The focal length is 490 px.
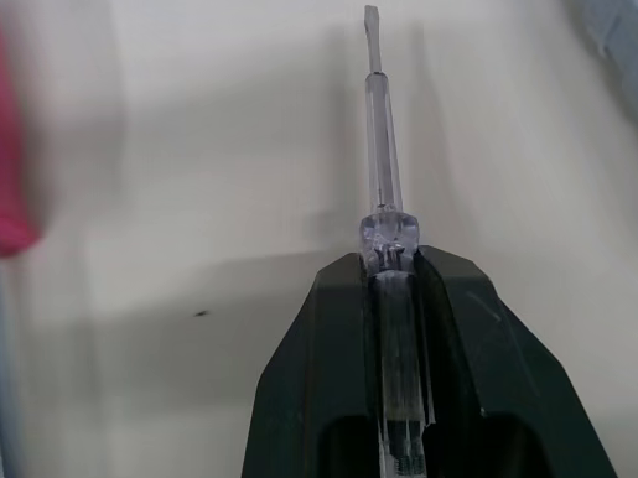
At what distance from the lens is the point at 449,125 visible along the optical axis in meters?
0.12

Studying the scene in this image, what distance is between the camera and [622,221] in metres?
0.11

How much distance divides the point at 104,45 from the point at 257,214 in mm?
68

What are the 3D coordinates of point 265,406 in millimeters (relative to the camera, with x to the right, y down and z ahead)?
(-7, 22, 64)

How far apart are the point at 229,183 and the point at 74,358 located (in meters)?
0.05

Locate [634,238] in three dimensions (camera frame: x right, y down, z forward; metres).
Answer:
(0.072, 0.000, 0.107)

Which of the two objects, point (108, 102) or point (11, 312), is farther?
point (108, 102)

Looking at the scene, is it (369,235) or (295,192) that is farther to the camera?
(295,192)

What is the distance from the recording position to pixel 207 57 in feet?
0.43

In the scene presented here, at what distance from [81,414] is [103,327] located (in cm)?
1.7

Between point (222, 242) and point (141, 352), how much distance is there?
2.8 cm

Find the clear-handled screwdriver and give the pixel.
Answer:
(377, 130)

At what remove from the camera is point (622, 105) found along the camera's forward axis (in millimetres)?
121

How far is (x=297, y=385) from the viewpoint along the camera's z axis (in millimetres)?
65

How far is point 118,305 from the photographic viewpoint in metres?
0.10

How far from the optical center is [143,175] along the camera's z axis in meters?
0.12

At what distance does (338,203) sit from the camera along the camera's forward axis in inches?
4.42

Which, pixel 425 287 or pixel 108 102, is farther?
pixel 108 102
